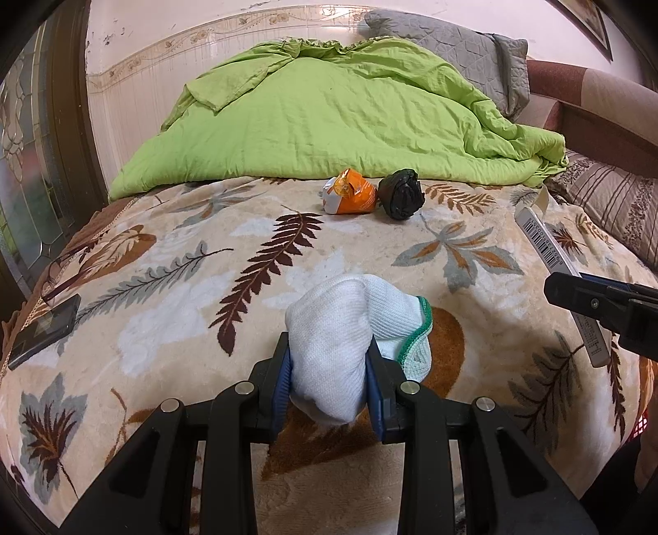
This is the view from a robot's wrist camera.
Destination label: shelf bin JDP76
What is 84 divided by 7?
84 divided by 7 is 12.
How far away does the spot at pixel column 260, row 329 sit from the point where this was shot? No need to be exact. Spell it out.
One hundred eighty-five millimetres
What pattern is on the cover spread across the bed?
Leaves
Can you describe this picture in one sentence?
A black two-jawed gripper holds a bundled white cloth item with a green edge above a bed, with a few small items lying around it.
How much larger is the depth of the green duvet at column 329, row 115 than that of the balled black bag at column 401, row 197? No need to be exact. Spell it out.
Two hundred five millimetres
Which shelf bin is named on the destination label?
JDP76
